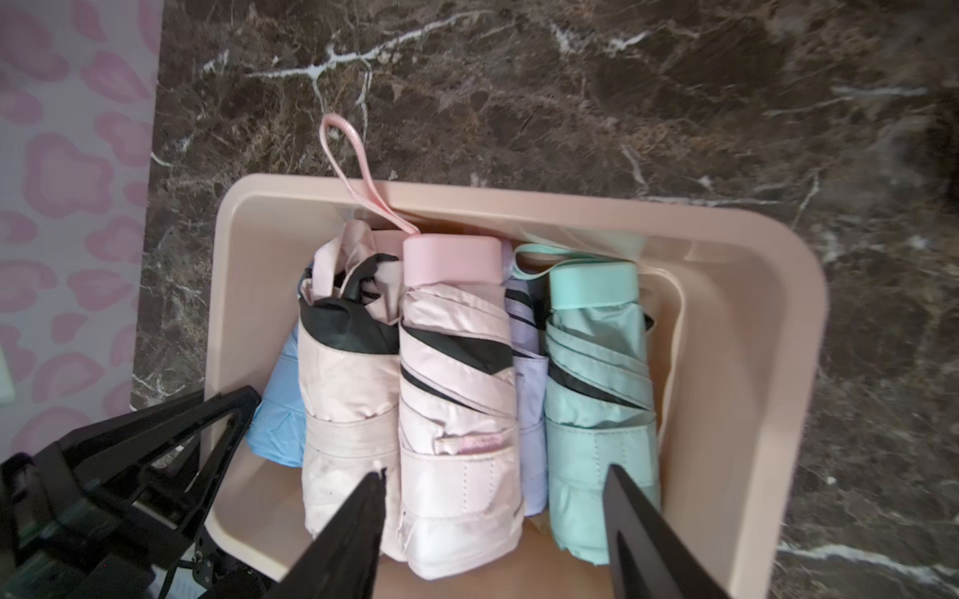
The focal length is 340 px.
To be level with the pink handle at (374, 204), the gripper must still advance 0.106 m.
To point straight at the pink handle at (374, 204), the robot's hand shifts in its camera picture up.
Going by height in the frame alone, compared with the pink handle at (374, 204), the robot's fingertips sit lower.
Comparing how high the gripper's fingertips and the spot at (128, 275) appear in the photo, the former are lower.
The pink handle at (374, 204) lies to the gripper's left.
